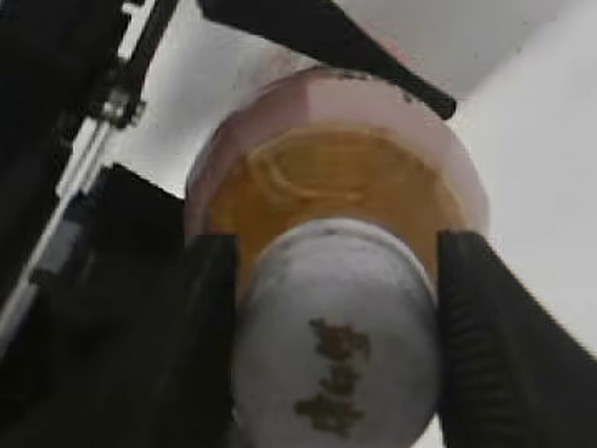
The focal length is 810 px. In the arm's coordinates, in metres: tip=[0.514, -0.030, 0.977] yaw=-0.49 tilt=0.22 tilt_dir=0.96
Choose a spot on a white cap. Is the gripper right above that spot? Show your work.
White cap: pixel (336, 348)
Spot straight below the gripper: (340, 296)
Offset right in the image ≈ -0.001 m
Offset up in the image ≈ 0.000 m
Image right, in the arm's axes = (cos(yaw), sin(yaw)) = (cos(-0.49), sin(-0.49)) = (0.882, -0.471)
Image up, in the arm's axes = (-sin(yaw), cos(yaw)) = (0.471, 0.882)
Move = offset right * image right + offset up * image up = -0.001 * (0.882, -0.471) + 0.000 * (0.471, 0.882) = (-0.001, 0.000) m
New position = tip + move = (0.514, -0.030) + (-0.001, 0.000) = (0.513, -0.030) m
Distance to move = sqrt((-0.001)^2 + 0.000^2) = 0.001 m
Lined up (within 0.02 m)? 0.001 < 0.02, so yes
